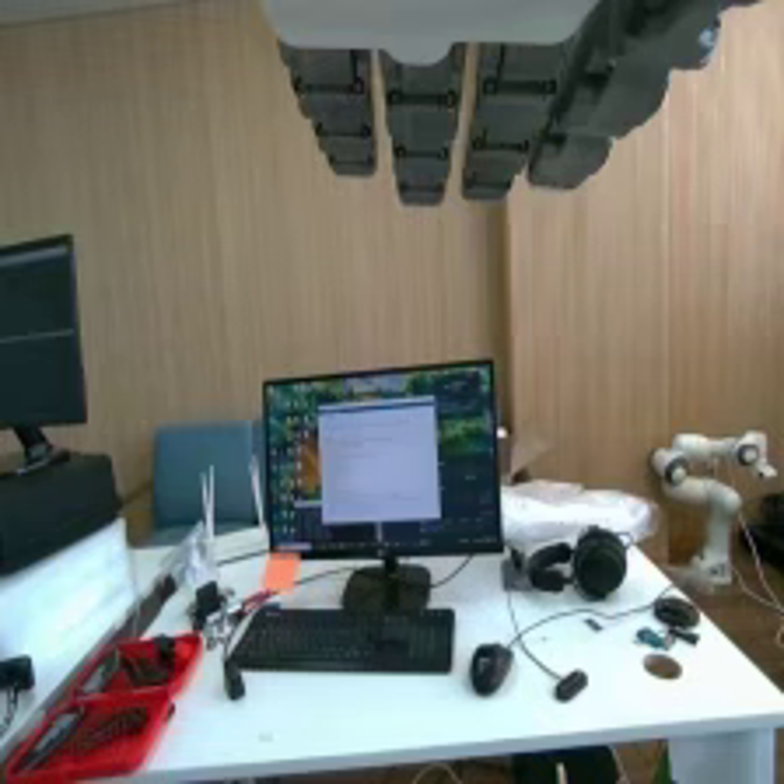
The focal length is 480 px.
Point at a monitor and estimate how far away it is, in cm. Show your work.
Position in the image: (383, 463)
Edge pixels: (266, 494), (493, 482)
Apparent span = sqrt((493 - 266)**2 + (494 - 482)**2) = 227 px
Physical span ~ 52.4 cm
Depth = focal length * physical span / apparent span = 480 * 52.4 / 227 = 110.8 cm
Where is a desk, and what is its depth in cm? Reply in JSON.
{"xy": [418, 701], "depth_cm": 81.2}
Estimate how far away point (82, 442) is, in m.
2.80
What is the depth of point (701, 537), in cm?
269.9
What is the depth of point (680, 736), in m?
0.73
